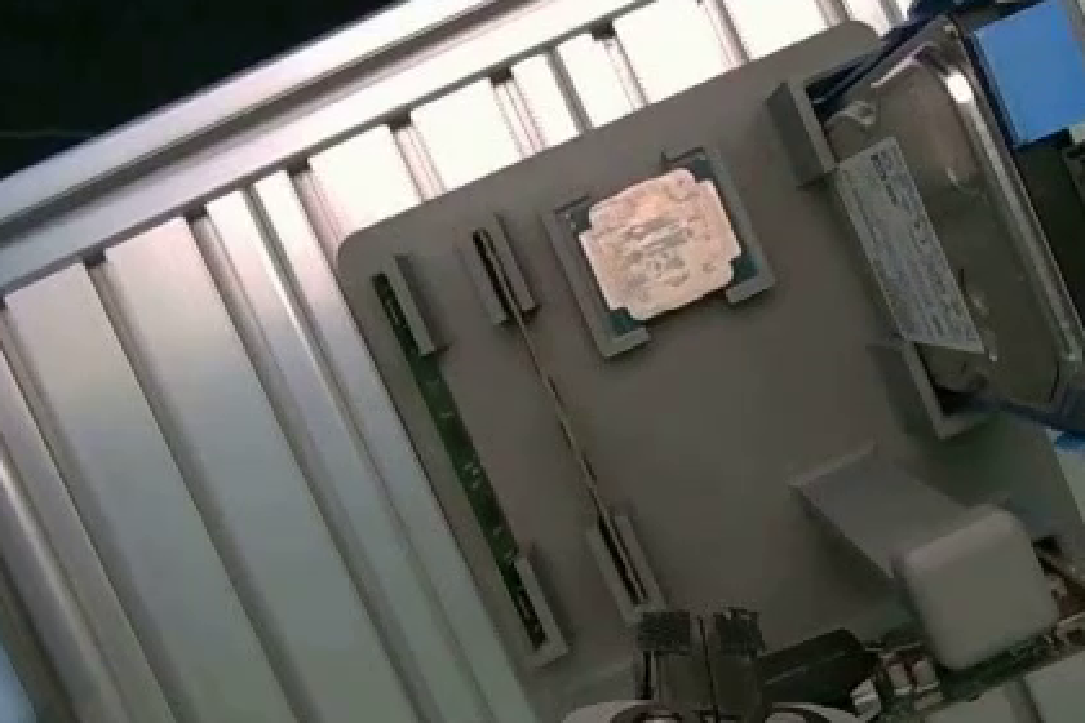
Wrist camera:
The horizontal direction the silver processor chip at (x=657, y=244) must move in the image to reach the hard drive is right.
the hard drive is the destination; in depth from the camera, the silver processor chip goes closer
